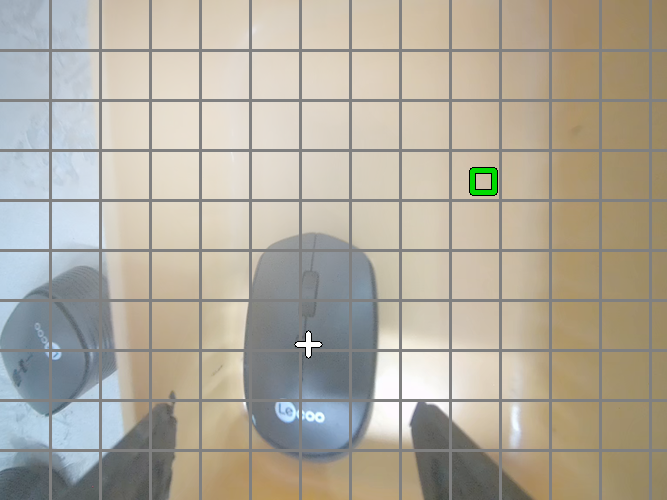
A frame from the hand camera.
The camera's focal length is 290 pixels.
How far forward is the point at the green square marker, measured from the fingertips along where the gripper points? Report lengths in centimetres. 5.7 centimetres
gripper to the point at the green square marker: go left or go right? right
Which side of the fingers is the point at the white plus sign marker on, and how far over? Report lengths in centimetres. 0.3 centimetres right
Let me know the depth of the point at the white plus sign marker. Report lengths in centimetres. 11.8 centimetres
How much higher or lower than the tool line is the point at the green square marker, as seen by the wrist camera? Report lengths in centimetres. 5.9 centimetres up
